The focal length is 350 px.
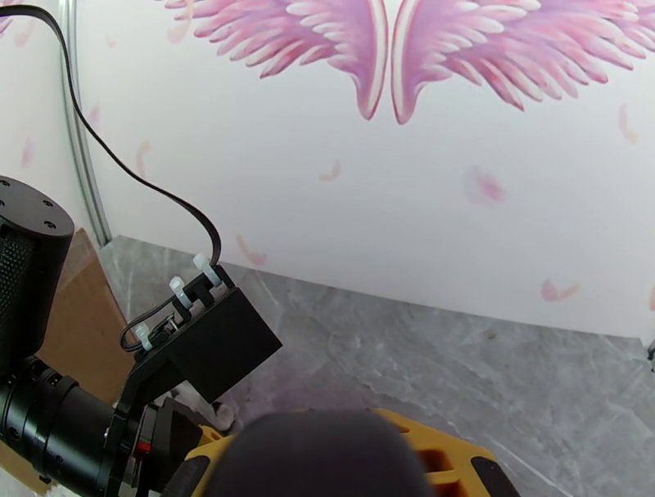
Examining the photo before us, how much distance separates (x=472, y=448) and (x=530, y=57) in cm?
39.8

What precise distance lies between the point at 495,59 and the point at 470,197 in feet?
0.585

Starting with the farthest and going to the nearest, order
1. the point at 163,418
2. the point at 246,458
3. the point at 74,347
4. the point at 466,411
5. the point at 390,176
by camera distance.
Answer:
the point at 390,176, the point at 466,411, the point at 74,347, the point at 163,418, the point at 246,458

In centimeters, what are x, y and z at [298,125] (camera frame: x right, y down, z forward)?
(-5.0, -15.9, 42.3)

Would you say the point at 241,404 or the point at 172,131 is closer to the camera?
the point at 241,404

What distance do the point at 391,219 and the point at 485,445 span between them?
12.34 inches

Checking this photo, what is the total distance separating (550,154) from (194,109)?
0.489 m

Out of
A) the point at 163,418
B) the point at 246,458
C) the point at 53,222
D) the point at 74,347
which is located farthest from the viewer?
the point at 74,347

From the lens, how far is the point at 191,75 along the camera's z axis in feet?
1.373

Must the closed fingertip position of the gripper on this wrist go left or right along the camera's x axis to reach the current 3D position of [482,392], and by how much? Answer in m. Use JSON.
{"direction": "right", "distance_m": 0.181}

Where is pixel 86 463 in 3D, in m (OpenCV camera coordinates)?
(-0.104, 0.089, 0.088)

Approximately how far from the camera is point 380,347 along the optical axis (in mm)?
447

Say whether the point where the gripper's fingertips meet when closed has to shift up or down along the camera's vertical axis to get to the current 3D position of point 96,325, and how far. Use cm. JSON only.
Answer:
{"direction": "down", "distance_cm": 2.3}

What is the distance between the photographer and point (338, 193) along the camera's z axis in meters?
0.459

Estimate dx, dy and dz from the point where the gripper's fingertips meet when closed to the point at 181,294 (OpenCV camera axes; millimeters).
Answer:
(-67, -30, 43)

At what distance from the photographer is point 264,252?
54.9cm

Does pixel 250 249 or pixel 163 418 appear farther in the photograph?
pixel 250 249

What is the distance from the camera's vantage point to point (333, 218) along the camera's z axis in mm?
482

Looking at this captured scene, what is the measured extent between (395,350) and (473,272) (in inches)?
6.06

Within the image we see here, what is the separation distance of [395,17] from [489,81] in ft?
0.424

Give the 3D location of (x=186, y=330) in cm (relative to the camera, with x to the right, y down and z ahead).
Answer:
(-5.7, 3.1, 12.0)

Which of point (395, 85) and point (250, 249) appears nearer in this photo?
point (395, 85)

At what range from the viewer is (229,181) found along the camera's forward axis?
1.629ft

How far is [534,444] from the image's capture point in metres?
0.307

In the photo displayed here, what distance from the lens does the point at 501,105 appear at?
339 mm

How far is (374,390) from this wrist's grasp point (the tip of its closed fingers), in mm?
325

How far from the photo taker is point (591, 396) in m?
0.349
